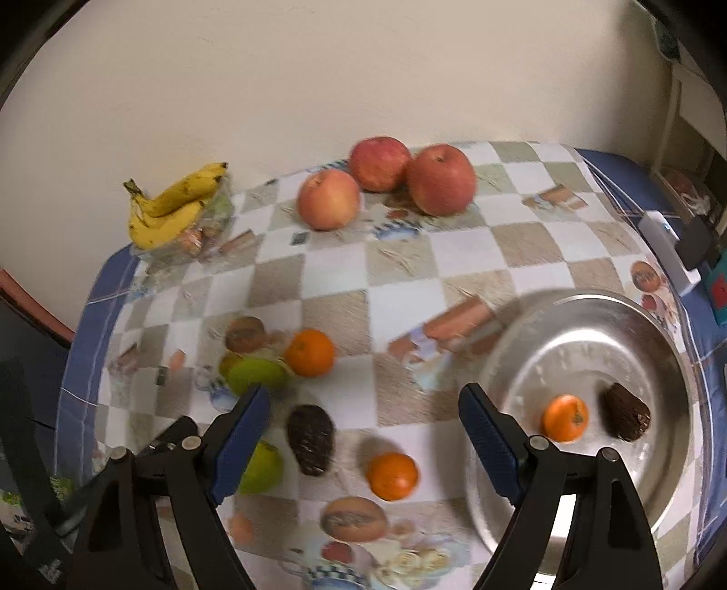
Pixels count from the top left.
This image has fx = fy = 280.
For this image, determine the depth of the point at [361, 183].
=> 31.8 centimeters
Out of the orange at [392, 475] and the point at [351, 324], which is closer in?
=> the orange at [392, 475]
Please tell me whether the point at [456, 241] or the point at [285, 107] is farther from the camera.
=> the point at [285, 107]
